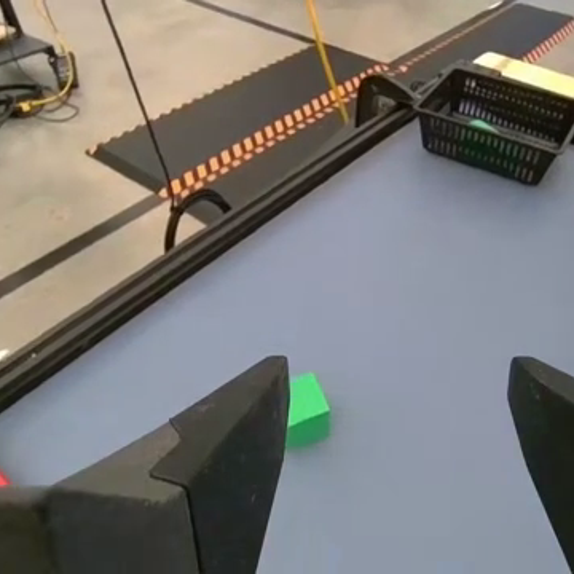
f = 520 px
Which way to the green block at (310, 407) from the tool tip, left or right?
Left, as far as I can tell.
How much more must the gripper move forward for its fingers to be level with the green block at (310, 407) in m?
The green block at (310, 407): 0.167 m.
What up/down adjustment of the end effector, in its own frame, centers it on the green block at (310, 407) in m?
0.113 m down in the tool frame.
